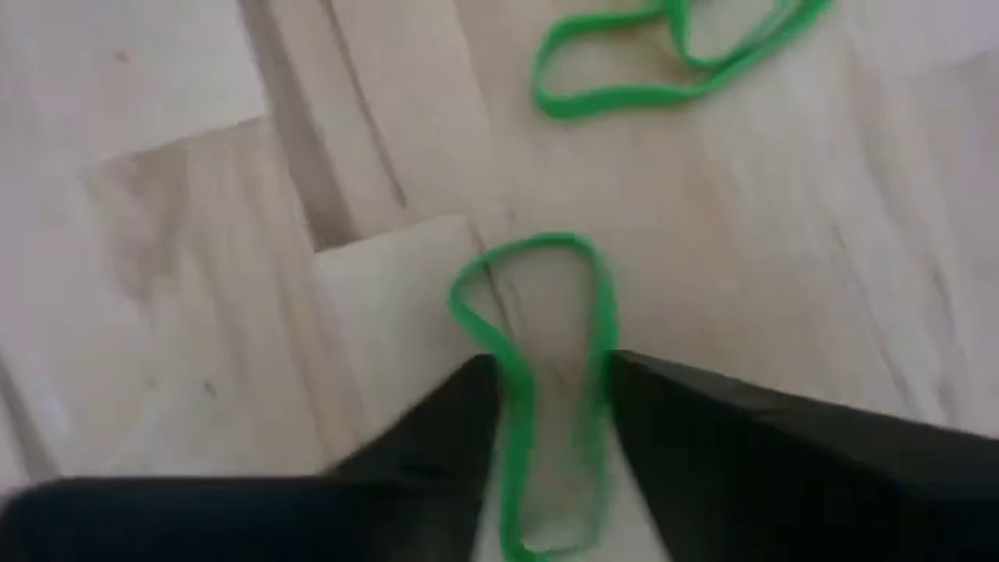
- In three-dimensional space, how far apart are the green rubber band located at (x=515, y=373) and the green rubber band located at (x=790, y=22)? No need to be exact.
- 9 cm
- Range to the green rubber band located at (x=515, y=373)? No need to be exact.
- 10 cm
